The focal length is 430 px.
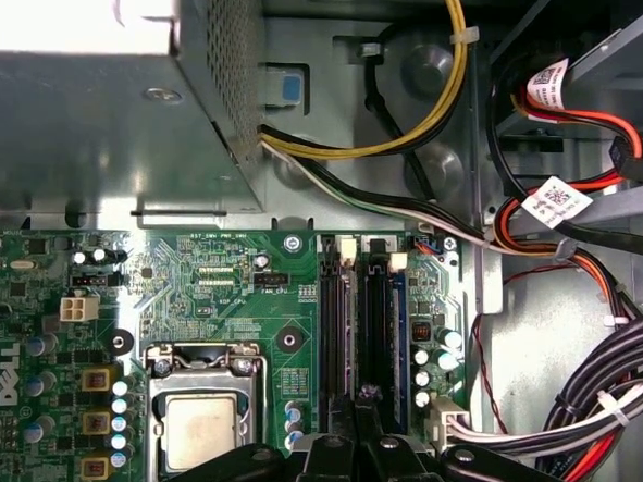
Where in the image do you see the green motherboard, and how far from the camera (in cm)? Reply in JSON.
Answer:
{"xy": [227, 295], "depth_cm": 19.4}

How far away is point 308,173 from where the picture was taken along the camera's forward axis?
0.19 meters

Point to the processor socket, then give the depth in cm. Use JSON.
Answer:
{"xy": [201, 425], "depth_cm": 18.3}

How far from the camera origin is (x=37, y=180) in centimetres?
13.1

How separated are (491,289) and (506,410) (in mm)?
62

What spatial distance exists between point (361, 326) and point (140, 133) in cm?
13.0

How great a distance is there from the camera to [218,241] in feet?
0.64

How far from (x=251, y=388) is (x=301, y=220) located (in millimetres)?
80

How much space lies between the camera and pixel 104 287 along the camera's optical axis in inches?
7.50

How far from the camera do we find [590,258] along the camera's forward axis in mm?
174

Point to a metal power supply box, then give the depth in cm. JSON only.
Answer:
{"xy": [99, 120], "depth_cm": 8.1}

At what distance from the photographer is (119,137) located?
0.09 m

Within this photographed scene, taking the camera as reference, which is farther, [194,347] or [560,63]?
[194,347]

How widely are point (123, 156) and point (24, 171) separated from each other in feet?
0.12

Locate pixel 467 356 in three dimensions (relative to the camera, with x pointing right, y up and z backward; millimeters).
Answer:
(70, -55, -205)

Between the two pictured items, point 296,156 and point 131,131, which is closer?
point 131,131

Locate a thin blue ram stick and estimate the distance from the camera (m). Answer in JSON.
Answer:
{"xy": [398, 328], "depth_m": 0.181}

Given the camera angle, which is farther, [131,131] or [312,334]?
[312,334]

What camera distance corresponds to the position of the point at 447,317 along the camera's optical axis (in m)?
0.20

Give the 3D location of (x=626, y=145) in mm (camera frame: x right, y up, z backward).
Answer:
(97, 31, -136)

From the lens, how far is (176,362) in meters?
0.19
